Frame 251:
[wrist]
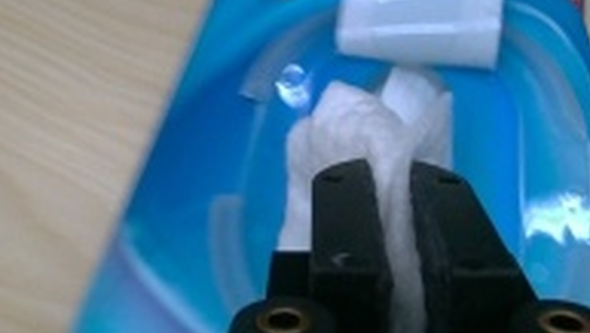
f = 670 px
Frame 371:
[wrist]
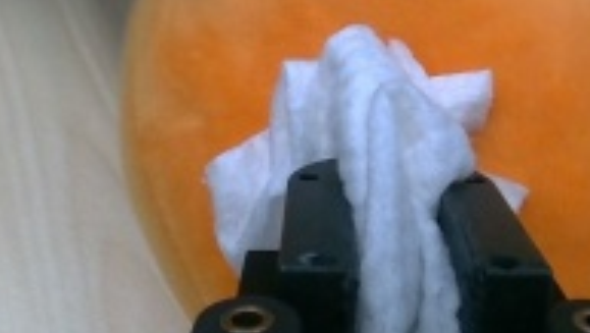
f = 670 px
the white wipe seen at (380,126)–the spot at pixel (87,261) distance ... 0.114 metres
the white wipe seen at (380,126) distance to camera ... 0.087 metres
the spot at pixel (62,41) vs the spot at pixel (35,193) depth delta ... 0.035 metres
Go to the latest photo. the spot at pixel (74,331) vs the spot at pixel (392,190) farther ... The spot at pixel (74,331)
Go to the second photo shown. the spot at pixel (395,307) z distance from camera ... 0.080 metres
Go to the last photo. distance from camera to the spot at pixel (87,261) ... 0.175 metres
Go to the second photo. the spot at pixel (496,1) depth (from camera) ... 0.097 metres
